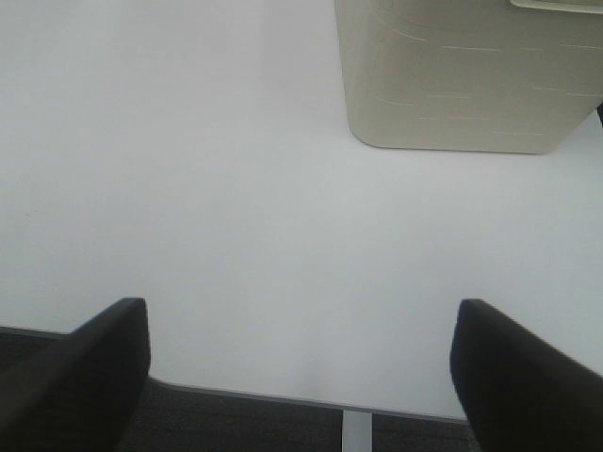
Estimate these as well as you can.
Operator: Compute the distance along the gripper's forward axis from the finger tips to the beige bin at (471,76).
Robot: For the fingertips to be even with the beige bin at (471,76), the arm must advance 274 millimeters.
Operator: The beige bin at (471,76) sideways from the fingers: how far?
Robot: The left/right displacement of the beige bin at (471,76) relative to the tool tip is 137 millimeters to the right.
